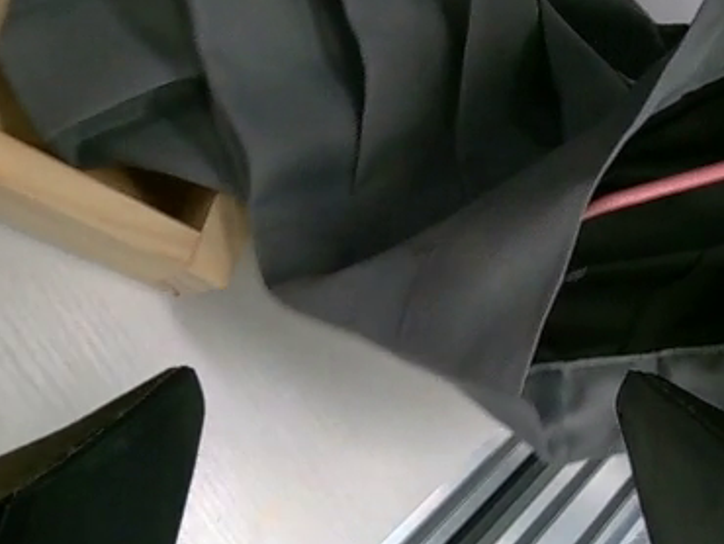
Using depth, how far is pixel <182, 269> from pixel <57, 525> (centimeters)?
17.7 centimeters
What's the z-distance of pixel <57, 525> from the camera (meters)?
0.094 meters
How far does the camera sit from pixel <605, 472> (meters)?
0.421 meters
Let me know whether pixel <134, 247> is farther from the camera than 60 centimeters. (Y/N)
N
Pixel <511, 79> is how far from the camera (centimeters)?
31.4 centimeters
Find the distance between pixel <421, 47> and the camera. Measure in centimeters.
30.1 centimeters
